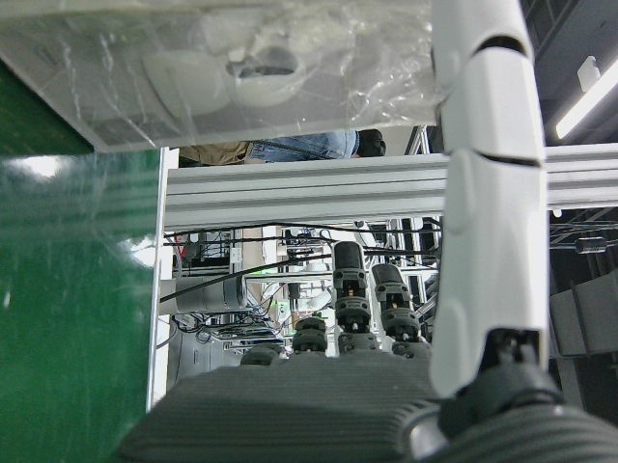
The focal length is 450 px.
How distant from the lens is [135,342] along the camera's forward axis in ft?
0.821

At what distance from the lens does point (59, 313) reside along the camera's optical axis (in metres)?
0.172

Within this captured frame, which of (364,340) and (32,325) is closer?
(32,325)

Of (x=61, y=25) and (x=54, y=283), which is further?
(x=54, y=283)

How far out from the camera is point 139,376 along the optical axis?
0.838ft

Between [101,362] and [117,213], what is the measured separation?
0.244ft

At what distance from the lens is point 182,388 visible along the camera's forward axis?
9.8 cm

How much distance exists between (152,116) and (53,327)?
0.097 metres

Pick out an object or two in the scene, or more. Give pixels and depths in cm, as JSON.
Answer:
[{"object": "box", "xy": [241, 68], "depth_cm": 17.6}]

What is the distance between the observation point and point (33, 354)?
15.3 centimetres

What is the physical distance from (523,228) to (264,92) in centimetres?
14.2

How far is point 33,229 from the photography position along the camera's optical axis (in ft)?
0.513

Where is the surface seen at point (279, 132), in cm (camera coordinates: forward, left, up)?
(22.0, 1.5, 5.0)

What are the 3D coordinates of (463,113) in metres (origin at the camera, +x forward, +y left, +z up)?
(0.077, -0.026, 0.021)

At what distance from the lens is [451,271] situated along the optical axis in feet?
0.254

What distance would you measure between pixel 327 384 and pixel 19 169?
0.414 feet

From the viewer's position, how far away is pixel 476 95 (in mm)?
76

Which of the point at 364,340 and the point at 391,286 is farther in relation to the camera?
the point at 391,286
